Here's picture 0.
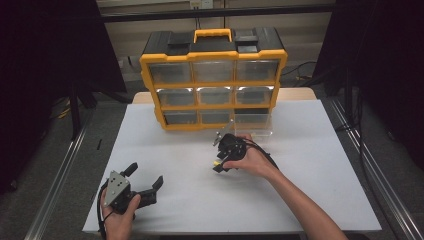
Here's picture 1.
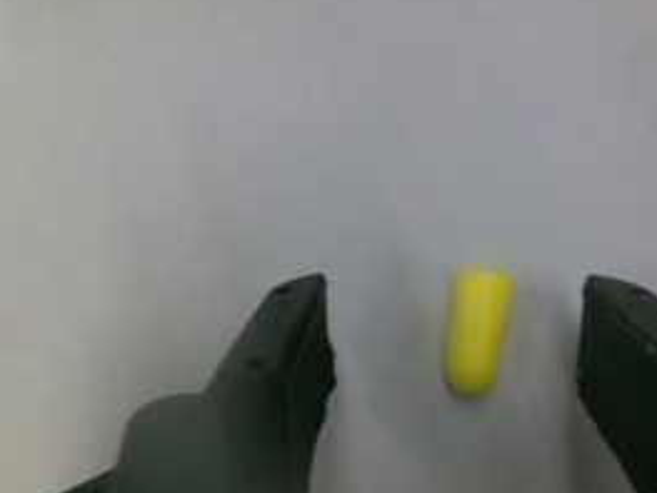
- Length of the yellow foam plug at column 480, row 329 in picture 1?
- About 25 millimeters.
